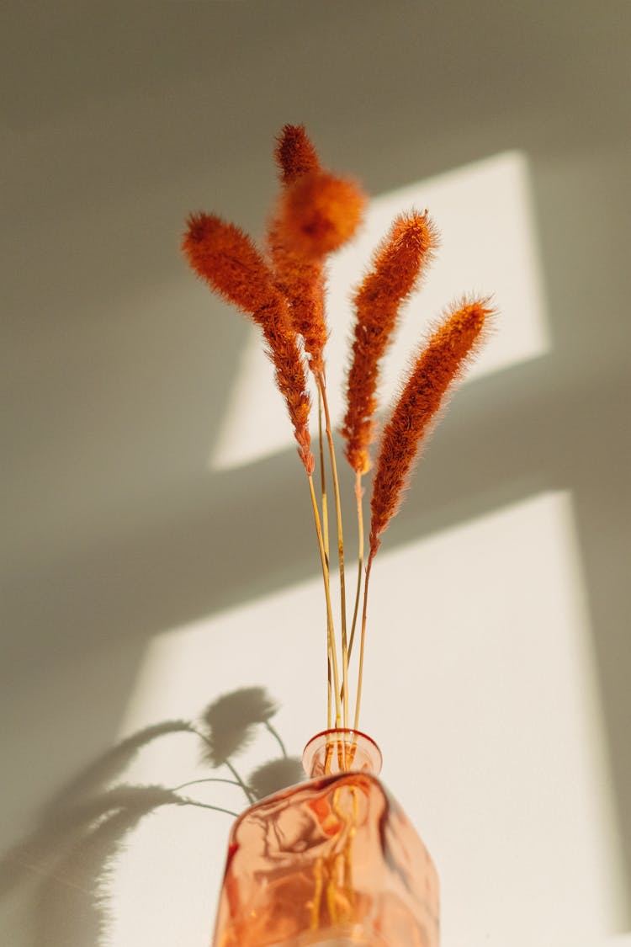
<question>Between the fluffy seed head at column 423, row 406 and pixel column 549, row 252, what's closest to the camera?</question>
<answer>the fluffy seed head at column 423, row 406</answer>
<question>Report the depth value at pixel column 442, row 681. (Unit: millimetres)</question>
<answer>720 millimetres</answer>
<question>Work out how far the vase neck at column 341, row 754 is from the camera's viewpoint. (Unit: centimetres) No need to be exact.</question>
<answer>63 centimetres</answer>
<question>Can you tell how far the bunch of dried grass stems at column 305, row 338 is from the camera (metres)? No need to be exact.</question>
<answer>0.62 metres</answer>
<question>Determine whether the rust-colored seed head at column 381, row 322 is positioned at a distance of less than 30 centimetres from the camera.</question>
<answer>no</answer>
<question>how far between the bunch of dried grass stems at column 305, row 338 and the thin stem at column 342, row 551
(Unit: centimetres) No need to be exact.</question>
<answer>9 centimetres</answer>
